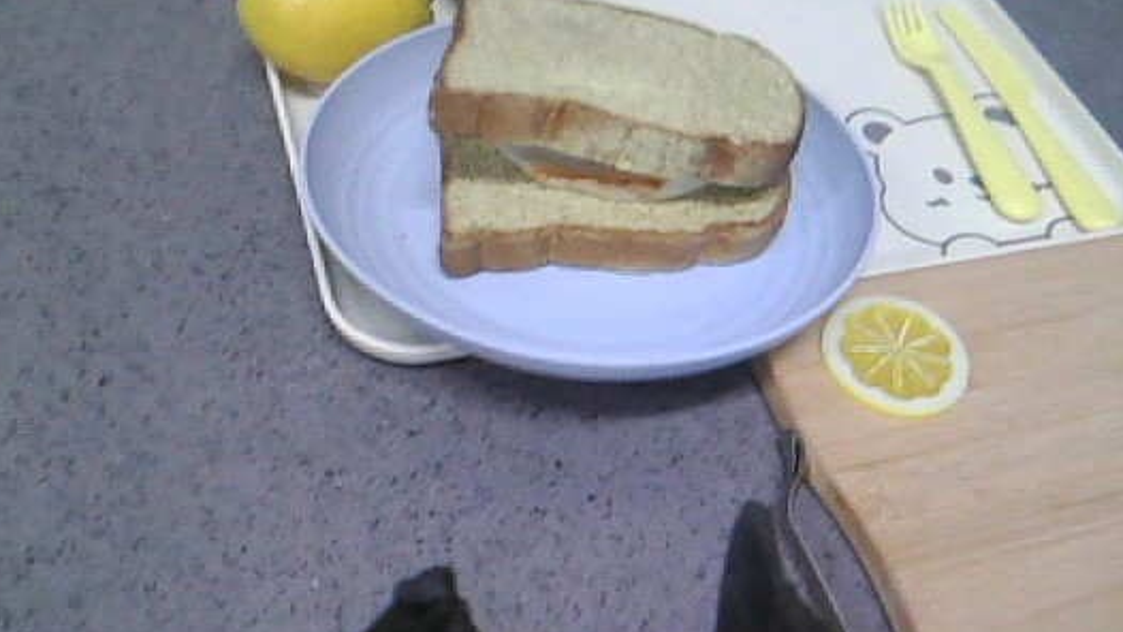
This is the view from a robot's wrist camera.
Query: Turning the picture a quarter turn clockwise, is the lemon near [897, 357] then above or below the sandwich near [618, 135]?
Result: below
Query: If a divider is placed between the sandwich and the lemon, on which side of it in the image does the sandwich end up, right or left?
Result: left
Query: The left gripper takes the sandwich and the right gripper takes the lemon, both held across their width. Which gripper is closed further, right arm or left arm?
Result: right arm
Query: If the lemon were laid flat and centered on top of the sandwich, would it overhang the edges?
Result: no
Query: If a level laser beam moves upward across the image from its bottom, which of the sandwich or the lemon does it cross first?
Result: the lemon
